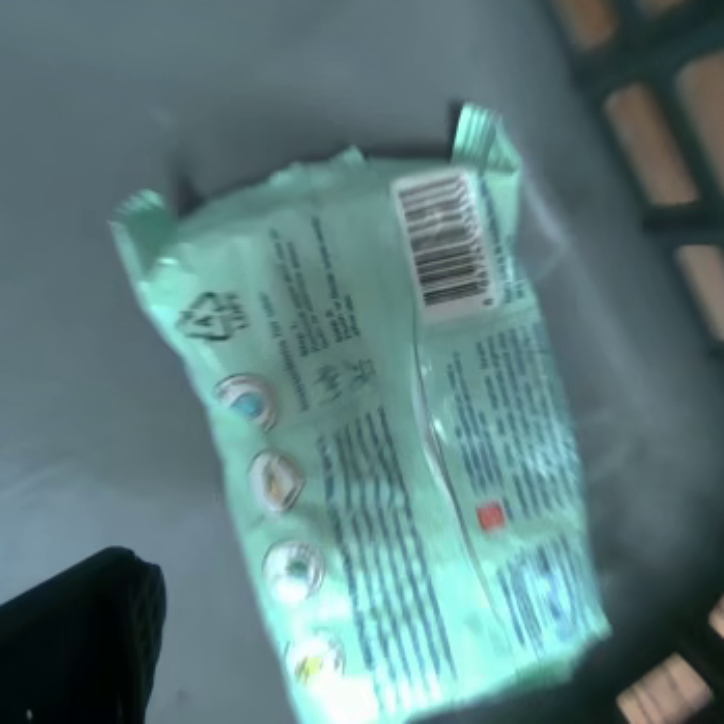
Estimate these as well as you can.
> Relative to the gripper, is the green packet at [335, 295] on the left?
Yes.
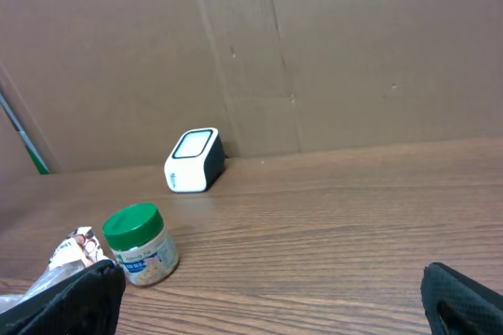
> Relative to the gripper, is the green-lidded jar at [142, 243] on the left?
Yes.
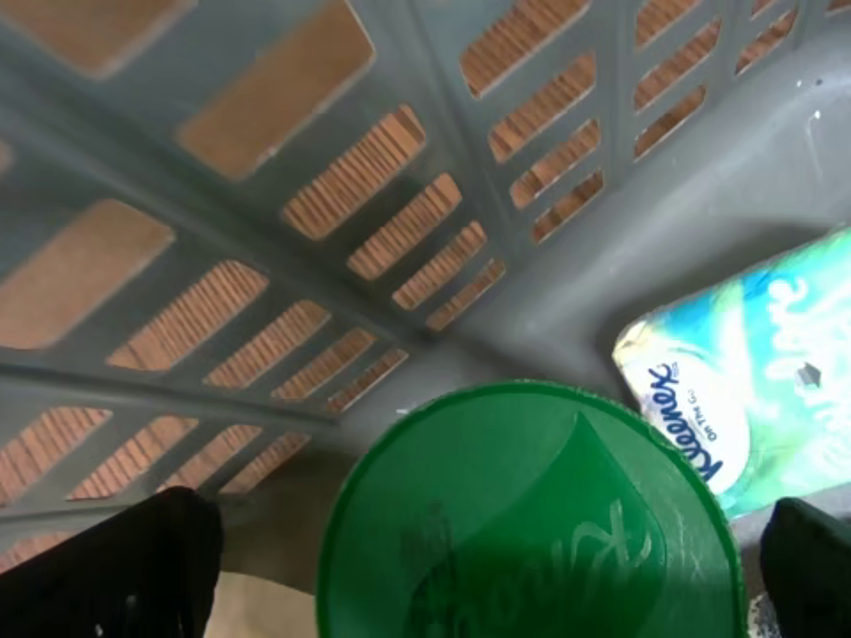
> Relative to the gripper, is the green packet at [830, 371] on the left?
No.
